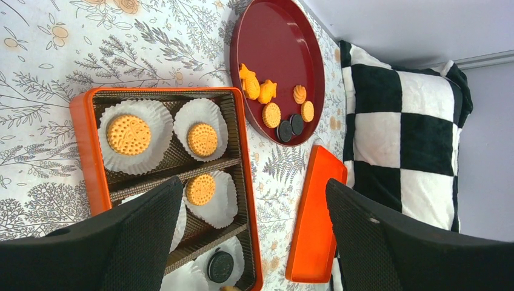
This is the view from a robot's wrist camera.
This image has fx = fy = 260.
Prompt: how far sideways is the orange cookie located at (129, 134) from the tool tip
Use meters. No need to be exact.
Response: left 0.15 meters

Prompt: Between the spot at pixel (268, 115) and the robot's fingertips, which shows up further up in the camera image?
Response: the spot at pixel (268, 115)

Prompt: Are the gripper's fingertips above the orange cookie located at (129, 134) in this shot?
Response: no

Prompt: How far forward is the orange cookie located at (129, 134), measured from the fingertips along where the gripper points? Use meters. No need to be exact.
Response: 0.12 meters

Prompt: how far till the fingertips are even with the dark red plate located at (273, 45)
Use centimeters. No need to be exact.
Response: 41 centimeters

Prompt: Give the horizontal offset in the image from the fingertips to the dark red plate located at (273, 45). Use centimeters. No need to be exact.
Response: right 3 centimeters

